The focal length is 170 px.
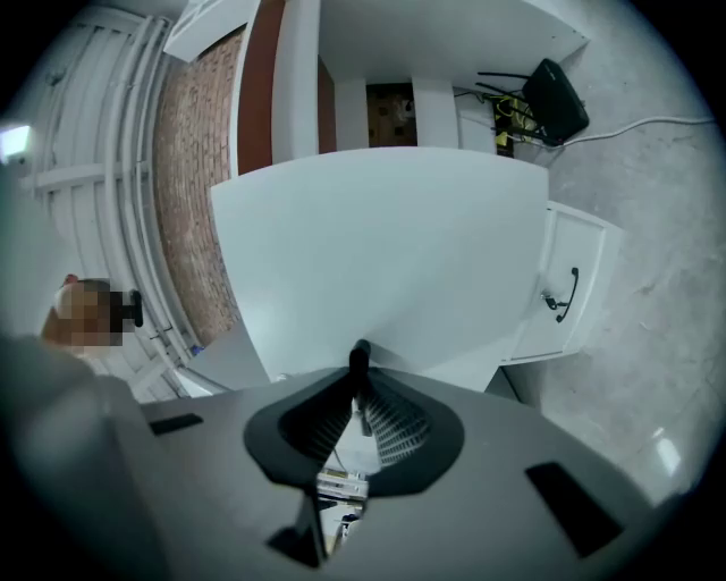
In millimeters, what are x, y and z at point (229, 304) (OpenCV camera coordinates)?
(-952, 139, 1069)

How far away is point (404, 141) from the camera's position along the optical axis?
21.82 inches

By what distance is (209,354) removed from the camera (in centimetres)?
66.7

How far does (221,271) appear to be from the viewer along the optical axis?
966 mm

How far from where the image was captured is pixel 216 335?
1.268 meters

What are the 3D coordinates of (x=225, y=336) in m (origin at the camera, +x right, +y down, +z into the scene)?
(-0.773, 0.291, 0.810)

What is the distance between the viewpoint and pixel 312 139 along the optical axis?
0.641 ft

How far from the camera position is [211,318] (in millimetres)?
1184

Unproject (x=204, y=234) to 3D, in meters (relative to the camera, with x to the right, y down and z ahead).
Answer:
(-1.029, -0.341, 0.875)

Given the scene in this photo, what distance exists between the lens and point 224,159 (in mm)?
672

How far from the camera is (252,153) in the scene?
0.562 ft

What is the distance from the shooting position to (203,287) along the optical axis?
1.061 m

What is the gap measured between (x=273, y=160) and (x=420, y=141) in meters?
0.508

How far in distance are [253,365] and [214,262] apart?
785 millimetres
